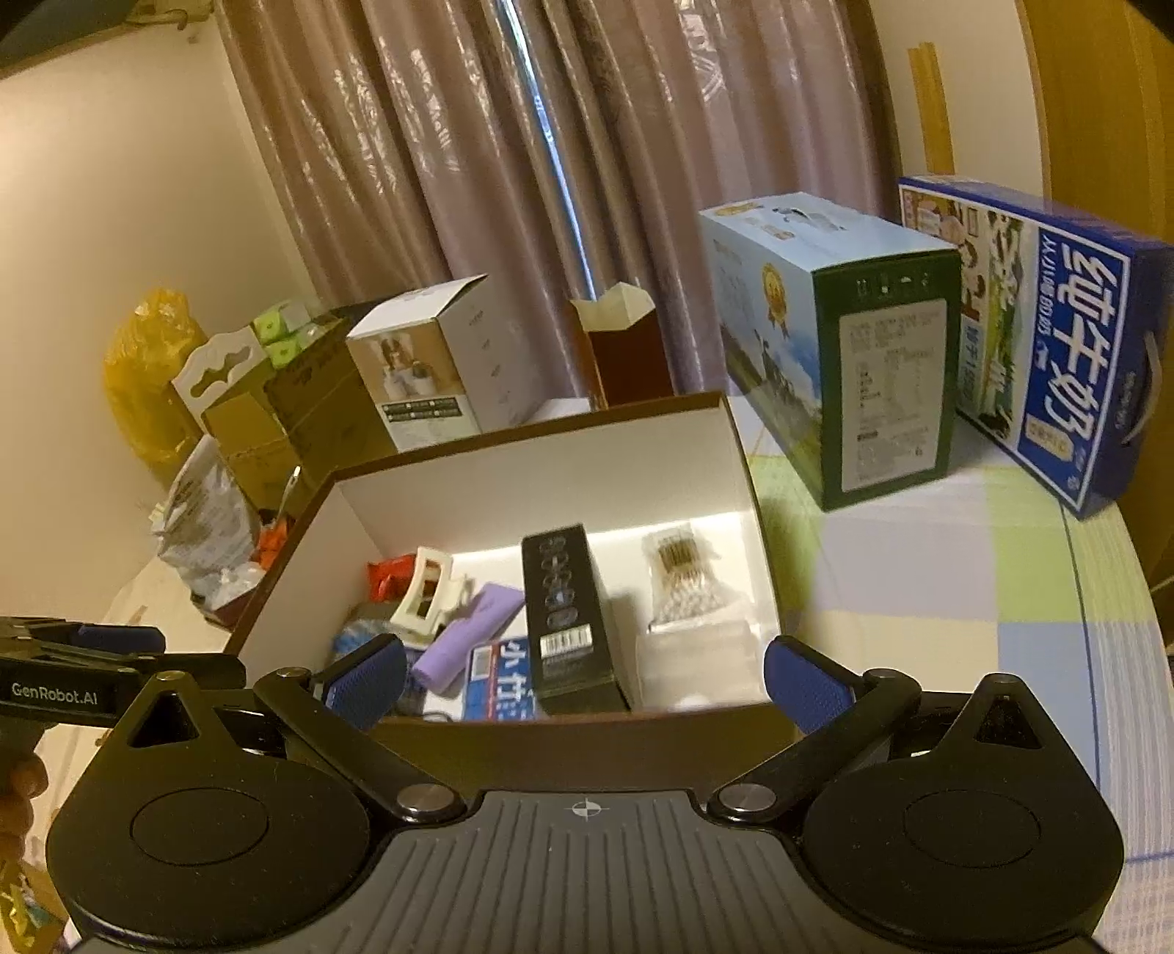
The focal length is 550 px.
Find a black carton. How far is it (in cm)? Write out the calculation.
Location: (569, 621)
Endpoints: (528, 630), (609, 616)
Span in pixels = √((609 - 528)² + (630 - 616)²) = 82 px
Real span ≈ 4.7 cm
Distance = focal length × real span / span in pixels = 550 × 4.7 / 82 = 31.5 cm
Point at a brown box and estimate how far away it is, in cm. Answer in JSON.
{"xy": [312, 415], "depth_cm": 115.3}
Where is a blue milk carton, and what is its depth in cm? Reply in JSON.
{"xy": [1045, 365], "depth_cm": 31.3}
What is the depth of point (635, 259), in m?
1.31
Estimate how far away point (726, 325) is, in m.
0.57
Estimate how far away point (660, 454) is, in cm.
41.8
